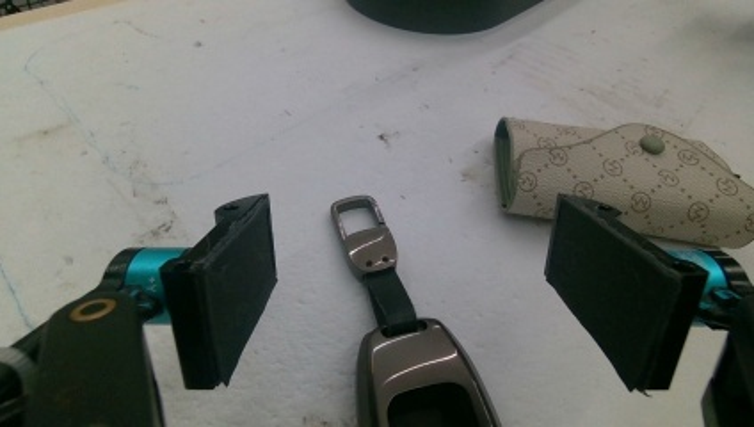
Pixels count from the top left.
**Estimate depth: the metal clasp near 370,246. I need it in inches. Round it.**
Around 6 inches.

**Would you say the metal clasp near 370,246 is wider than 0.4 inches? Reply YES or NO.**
YES.

